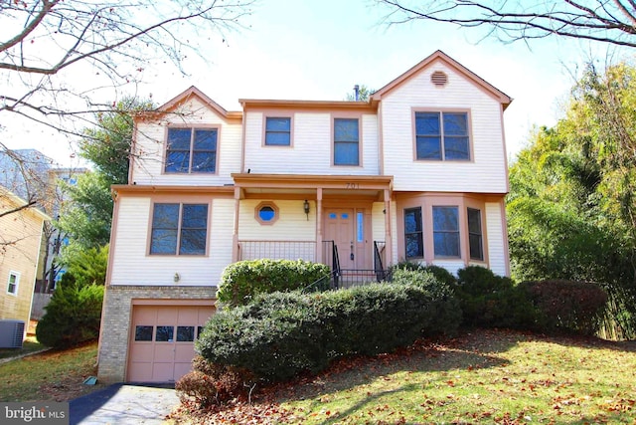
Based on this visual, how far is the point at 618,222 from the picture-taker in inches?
627

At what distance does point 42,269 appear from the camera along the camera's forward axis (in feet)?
129

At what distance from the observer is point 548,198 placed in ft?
67.2

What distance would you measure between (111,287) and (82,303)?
403 centimetres

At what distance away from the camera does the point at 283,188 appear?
571 inches

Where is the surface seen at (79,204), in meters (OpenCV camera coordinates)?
(-11.49, -0.38, 24.89)

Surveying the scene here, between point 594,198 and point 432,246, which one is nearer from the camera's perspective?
point 432,246

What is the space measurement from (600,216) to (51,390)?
1679 centimetres

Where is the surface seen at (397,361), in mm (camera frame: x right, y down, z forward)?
(1582, 2947, 10195)

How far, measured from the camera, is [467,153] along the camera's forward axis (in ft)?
50.1

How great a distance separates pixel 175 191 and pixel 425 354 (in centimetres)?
853

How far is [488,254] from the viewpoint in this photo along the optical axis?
14.8 meters

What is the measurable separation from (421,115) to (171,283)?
8.80 m

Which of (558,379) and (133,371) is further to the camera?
(133,371)

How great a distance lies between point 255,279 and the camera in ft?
41.5

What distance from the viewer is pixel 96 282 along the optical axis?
757 inches

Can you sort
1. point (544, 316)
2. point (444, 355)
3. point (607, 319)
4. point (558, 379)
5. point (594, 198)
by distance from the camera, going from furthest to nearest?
point (594, 198), point (607, 319), point (544, 316), point (444, 355), point (558, 379)

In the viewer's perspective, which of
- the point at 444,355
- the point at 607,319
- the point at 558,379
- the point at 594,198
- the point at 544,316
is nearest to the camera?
the point at 558,379

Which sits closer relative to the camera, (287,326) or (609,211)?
(287,326)

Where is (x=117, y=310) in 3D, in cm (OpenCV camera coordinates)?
(-549, 267, 1415)

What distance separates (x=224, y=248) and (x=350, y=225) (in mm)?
3715

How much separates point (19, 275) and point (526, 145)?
84.5 ft

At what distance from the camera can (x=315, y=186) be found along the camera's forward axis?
14.2 meters
